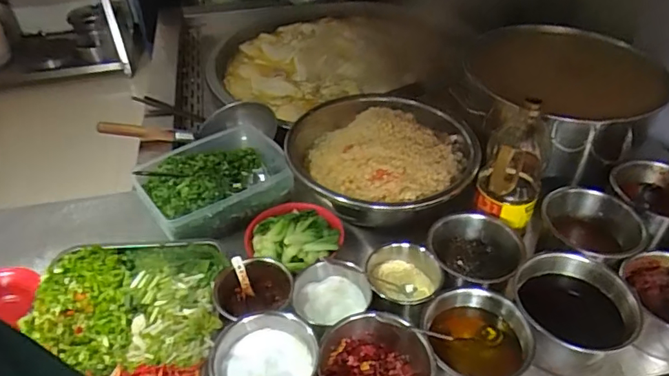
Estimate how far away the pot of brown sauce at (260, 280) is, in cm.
79.2
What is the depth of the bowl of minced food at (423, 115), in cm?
101.3
